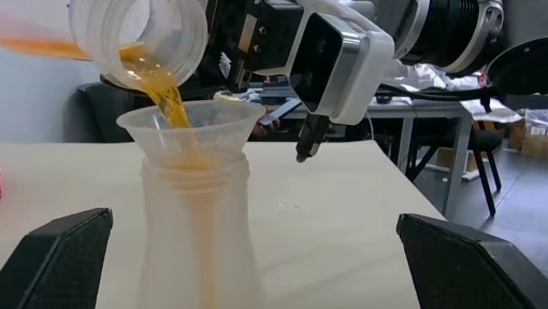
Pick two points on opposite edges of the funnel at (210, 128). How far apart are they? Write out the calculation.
Physical size ≈ 4.6 cm
Endpoints: (133, 138), (255, 123)
Size in pixels = √((255 - 133)² + (138 - 123)²) = 123 px
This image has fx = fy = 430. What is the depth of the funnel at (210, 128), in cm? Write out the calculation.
Distance from the camera = focal length · physical size / size in pixels = 430 · 4.6 / 123 = 16.1 cm
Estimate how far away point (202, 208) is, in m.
0.163
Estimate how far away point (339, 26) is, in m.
0.191
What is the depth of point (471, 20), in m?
0.287
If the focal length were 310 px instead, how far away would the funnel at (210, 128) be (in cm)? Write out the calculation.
Distance from the camera = focal length · physical size / size in pixels = 310 · 4.6 / 123 = 11.6 cm
